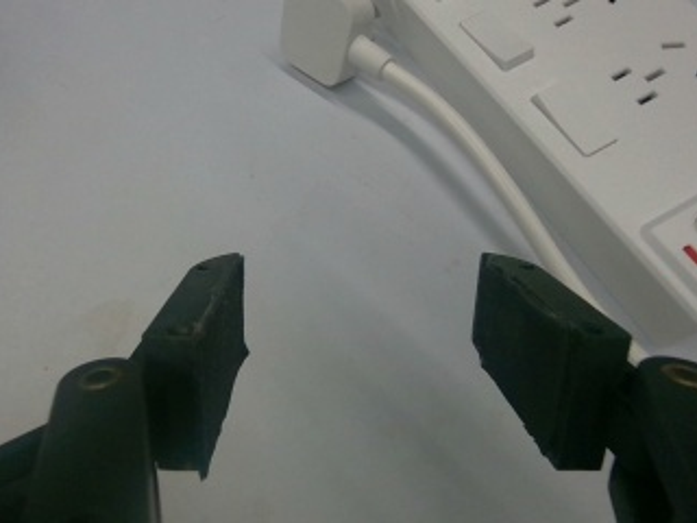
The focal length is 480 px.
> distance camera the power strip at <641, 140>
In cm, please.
Depth: 16.4cm.
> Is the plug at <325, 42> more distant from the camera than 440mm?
No
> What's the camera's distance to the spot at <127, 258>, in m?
I'd estimate 0.185m.
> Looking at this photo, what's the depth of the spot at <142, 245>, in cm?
Roughly 18.7cm.
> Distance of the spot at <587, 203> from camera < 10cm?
No
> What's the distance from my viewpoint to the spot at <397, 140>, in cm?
The camera is 20.0cm from the spot at <397, 140>.
